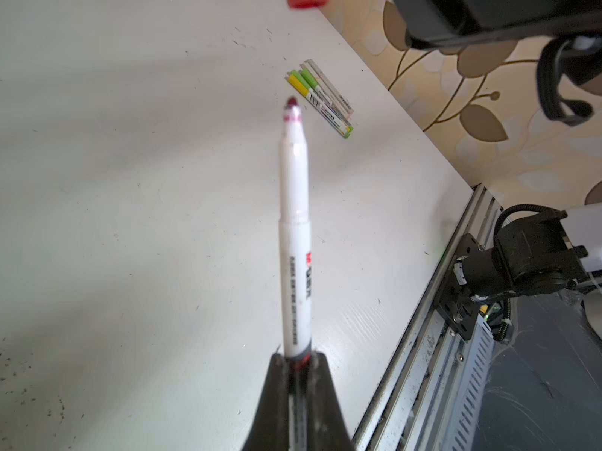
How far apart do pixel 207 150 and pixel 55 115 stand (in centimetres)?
14.4

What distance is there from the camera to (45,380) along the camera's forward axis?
0.17 meters

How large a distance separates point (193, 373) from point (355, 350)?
6.79 inches

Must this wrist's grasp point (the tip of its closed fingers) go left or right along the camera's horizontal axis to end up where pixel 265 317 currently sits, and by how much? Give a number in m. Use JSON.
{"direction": "left", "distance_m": 0.035}

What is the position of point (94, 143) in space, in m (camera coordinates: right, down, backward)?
(-0.211, -0.079, -0.255)

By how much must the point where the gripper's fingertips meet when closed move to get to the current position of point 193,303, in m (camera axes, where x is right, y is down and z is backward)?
(-0.099, 0.018, -0.141)

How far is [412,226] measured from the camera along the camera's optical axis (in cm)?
43.3

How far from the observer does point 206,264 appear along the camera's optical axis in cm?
25.5

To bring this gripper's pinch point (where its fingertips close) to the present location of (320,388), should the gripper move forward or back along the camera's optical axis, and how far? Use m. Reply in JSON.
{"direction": "back", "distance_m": 0.020}

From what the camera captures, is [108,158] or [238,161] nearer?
[108,158]

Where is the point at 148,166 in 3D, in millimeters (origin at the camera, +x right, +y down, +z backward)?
(-165, -59, -270)

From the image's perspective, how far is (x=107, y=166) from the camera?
0.25 meters

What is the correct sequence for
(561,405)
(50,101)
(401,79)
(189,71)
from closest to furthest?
(50,101) < (189,71) < (561,405) < (401,79)

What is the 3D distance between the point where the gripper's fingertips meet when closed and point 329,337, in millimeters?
202

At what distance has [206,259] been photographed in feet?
0.84

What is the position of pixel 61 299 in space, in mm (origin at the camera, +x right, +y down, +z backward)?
(-188, 54, -195)

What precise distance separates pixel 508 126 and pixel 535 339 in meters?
0.41

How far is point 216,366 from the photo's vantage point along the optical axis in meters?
0.22

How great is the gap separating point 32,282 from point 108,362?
8.2 cm

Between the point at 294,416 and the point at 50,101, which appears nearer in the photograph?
the point at 294,416

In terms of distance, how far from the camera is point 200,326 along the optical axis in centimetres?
23.0

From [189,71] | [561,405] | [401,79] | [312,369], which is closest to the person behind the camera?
[312,369]

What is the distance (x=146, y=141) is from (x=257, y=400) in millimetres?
277

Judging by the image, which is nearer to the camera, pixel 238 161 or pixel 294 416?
pixel 294 416

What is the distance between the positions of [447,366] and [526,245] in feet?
0.60

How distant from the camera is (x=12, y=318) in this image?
0.589 ft

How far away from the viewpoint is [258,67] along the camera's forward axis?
42.5 centimetres
